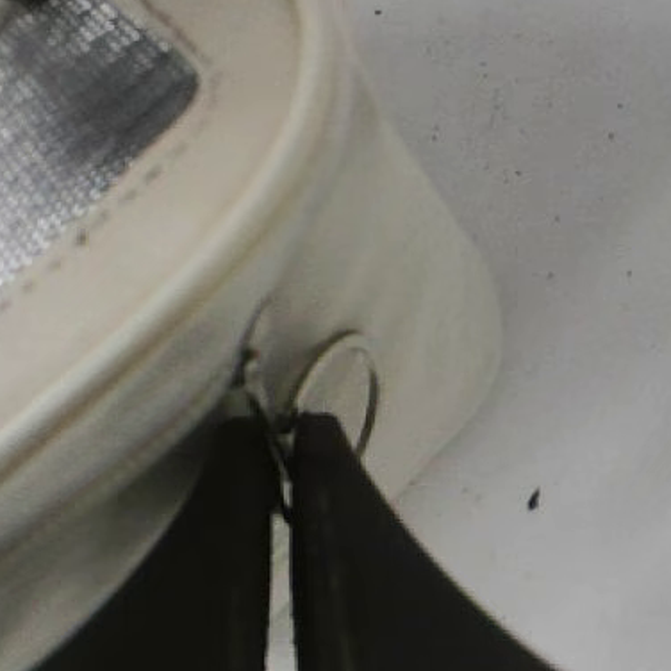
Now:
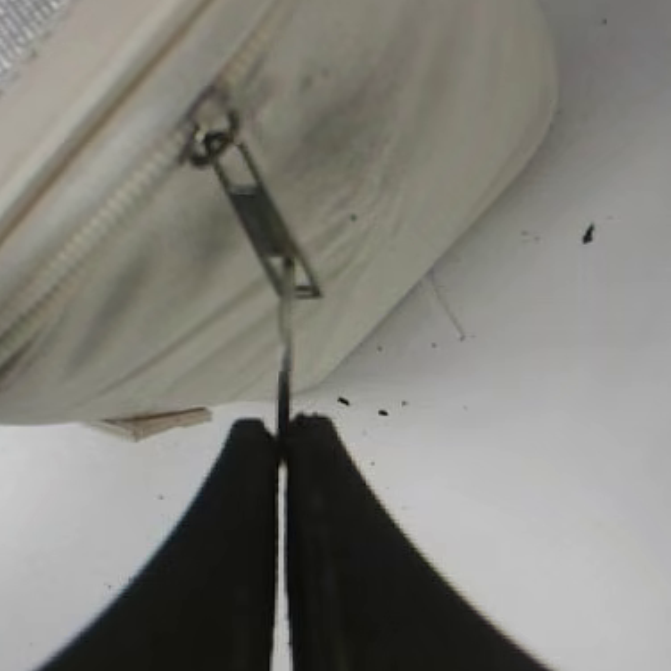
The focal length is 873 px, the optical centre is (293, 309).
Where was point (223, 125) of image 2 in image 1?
moved
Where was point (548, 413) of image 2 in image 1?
out of view
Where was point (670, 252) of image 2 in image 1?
[620, 529]
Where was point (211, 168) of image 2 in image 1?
moved
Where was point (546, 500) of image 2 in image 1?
out of view
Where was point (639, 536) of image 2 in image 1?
out of view
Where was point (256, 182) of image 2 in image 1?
moved
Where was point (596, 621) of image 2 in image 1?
out of view
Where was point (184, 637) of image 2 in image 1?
on the gripper
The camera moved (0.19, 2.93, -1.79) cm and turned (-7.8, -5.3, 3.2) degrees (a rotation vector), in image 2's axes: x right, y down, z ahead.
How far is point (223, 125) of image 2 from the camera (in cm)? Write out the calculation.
Match in image 1: it moved, so can't triangulate
Depth ~ 11.0 cm
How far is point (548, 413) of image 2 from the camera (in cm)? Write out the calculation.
Match in image 1: out of view, so can't triangulate
Depth ~ 20.5 cm
